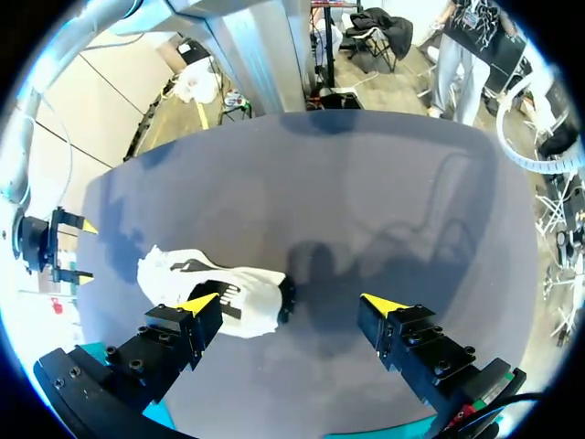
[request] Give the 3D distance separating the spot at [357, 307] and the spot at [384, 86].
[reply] ~178.4 cm
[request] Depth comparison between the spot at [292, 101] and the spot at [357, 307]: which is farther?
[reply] Probably the spot at [292, 101].
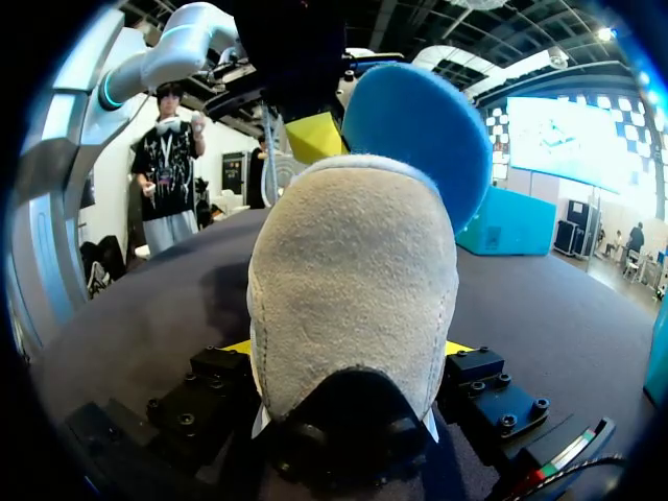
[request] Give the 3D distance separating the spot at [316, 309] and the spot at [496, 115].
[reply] ~705.3 cm
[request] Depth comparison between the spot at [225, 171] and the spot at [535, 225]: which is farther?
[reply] Probably the spot at [225, 171].
